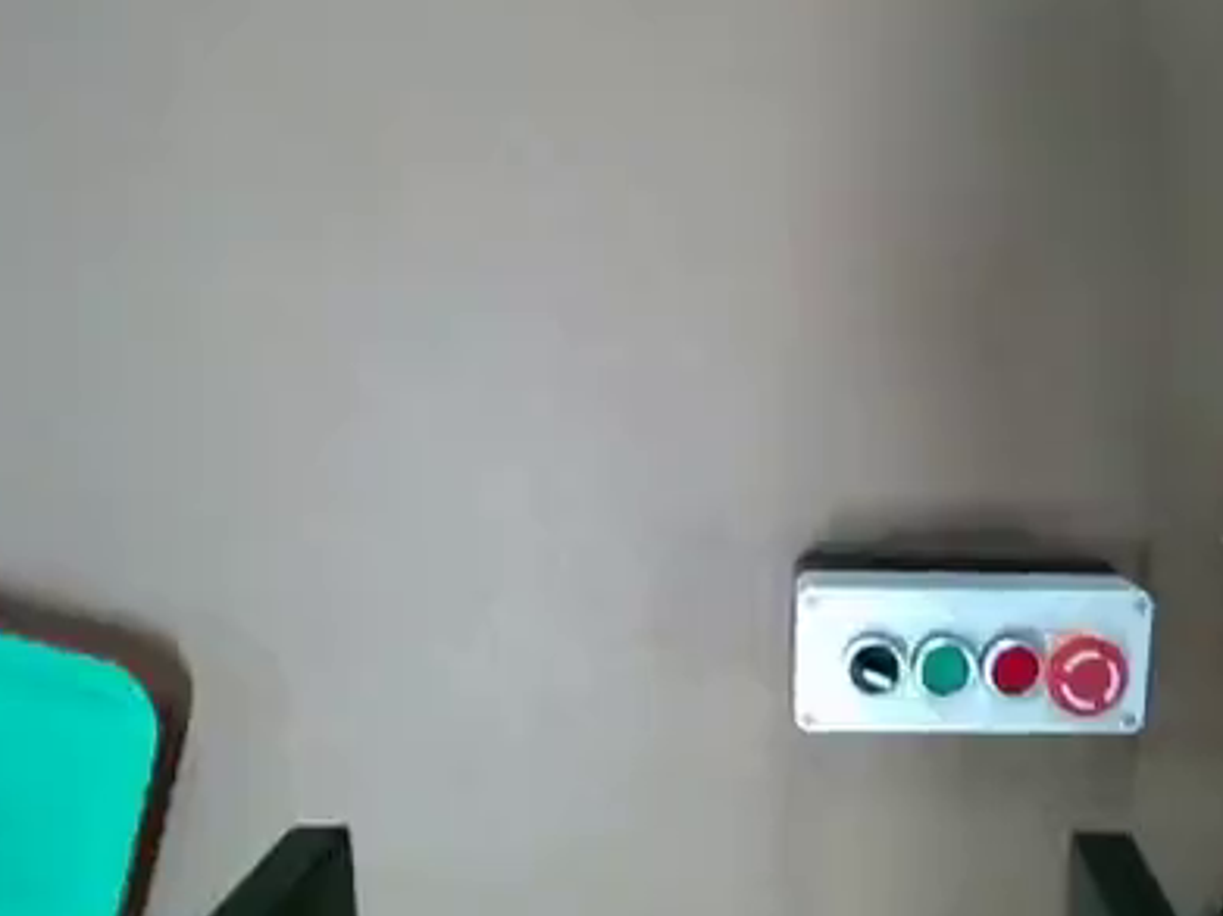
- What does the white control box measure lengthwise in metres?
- That's around 0.169 m.
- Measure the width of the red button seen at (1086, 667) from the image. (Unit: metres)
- That'd be about 0.037 m.
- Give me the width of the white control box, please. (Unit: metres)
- About 0.076 m across.
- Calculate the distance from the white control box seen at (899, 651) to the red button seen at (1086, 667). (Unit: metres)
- ~0.087 m
